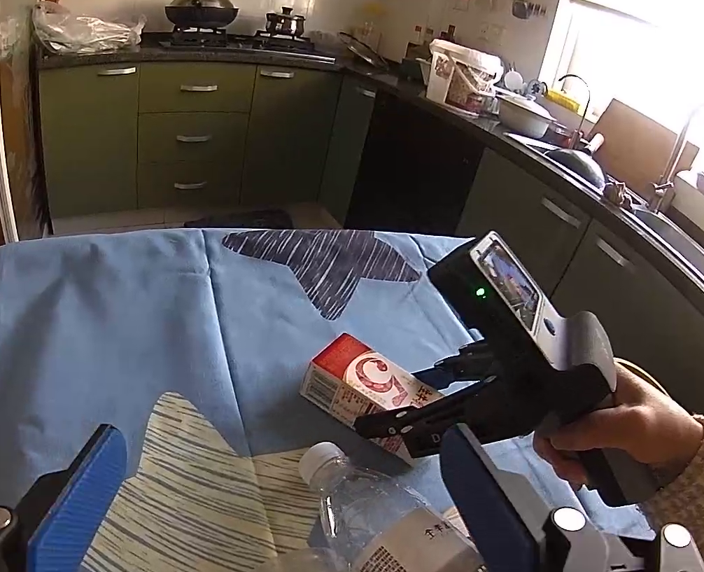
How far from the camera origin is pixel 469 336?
457mm

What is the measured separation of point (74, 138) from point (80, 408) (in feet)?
5.066

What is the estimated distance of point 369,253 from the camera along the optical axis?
50.6 centimetres

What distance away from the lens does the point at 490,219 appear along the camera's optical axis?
1194 mm

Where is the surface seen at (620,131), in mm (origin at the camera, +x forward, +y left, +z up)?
(1238, -966, 547)

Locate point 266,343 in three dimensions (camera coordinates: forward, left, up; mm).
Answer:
(372, 74, -50)

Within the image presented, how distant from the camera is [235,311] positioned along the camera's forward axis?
388mm

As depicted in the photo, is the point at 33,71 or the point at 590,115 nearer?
the point at 33,71

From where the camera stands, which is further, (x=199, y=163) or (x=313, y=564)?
(x=199, y=163)

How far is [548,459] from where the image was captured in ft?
0.818

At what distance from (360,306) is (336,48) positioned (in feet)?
6.289

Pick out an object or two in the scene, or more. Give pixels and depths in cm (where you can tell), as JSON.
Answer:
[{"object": "clear plastic bottle", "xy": [398, 559]}, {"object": "table stand green kitchen cabinets", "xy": [181, 131], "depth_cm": 157.5}]

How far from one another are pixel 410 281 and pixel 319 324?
0.139 m

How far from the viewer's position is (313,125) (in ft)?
6.051

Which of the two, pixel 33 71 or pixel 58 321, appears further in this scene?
pixel 33 71

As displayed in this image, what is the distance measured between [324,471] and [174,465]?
102 millimetres

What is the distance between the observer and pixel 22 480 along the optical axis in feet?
0.658

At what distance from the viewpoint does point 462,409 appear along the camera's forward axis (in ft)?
0.776
